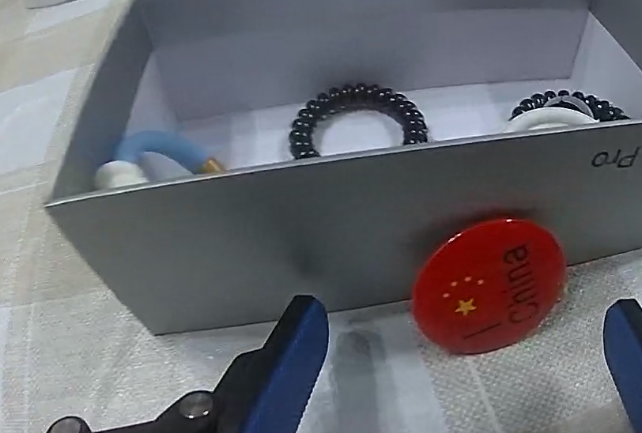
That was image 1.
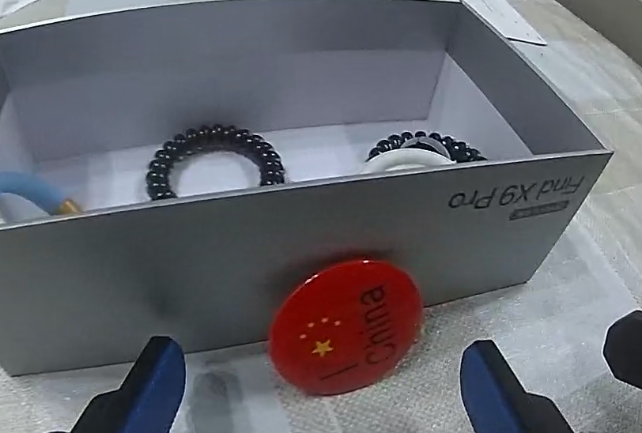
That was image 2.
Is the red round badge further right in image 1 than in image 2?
yes
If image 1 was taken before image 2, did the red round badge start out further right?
yes
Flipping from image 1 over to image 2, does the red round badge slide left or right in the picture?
left
